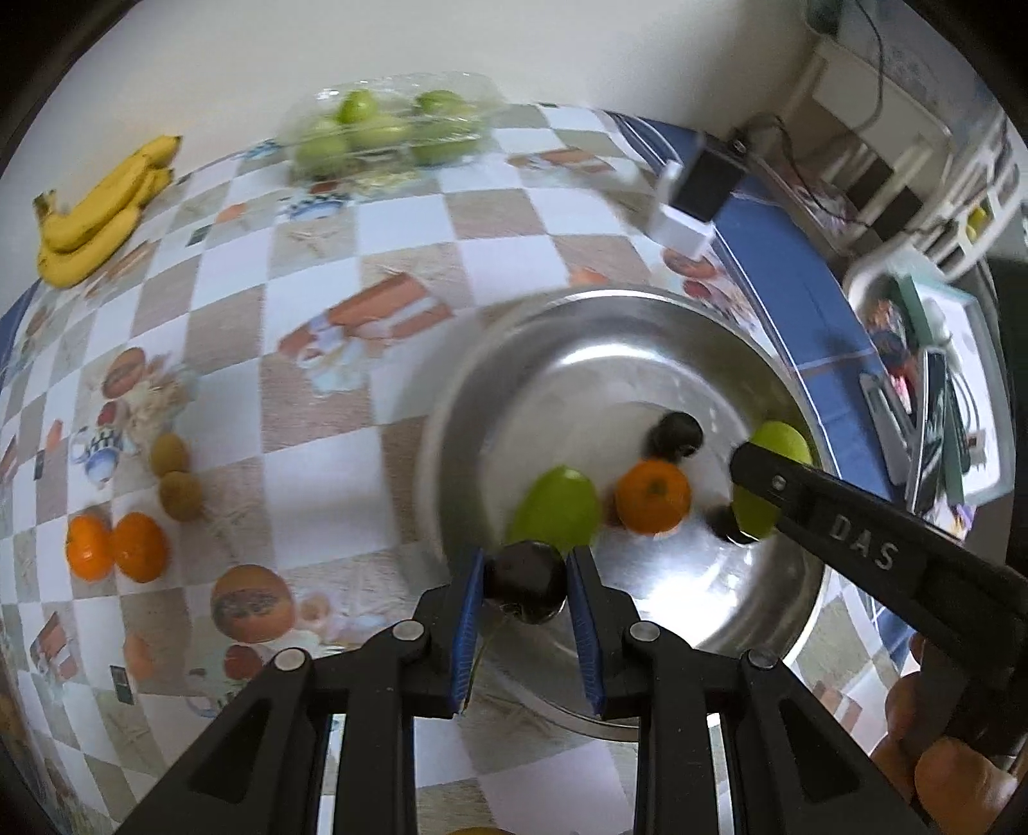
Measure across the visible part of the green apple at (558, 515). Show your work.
Physical size ≈ 3.5 cm
Edge pixels: (524, 497), (595, 535)
Apparent size = √((595 - 524)² + (535 - 497)²) = 81 px
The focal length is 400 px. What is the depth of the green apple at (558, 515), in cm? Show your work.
Distance = focal length × physical size / apparent size = 400 × 3.5 / 81 = 17.3 cm
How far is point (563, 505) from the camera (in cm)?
16.5
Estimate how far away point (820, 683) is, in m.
0.179
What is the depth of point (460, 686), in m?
0.073
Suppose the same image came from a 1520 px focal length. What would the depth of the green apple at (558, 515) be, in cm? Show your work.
Distance = focal length × physical size / apparent size = 1520 × 3.5 / 81 = 65.7 cm
